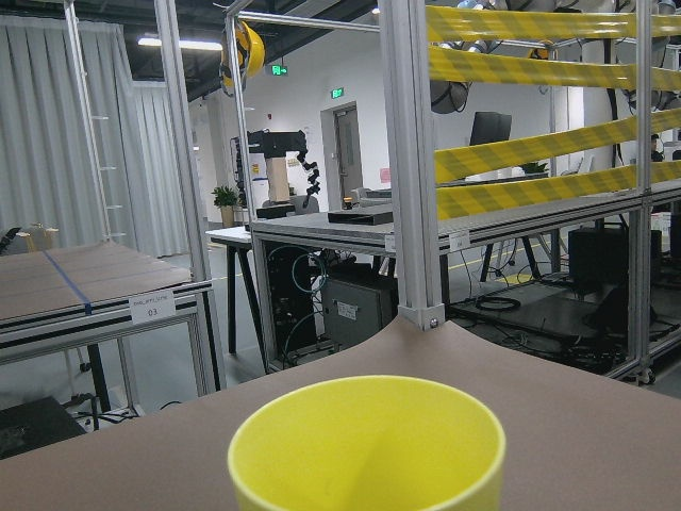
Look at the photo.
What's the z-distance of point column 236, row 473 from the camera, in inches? Estimated at 5.2 inches.
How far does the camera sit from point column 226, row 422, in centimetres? 34.1 centimetres.
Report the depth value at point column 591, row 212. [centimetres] Point column 591, row 212 sits about 175.3 centimetres away.
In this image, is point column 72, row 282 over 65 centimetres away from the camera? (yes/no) yes
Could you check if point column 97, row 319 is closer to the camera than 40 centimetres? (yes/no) no
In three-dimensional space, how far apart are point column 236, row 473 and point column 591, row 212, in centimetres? It's about 187.5 centimetres.
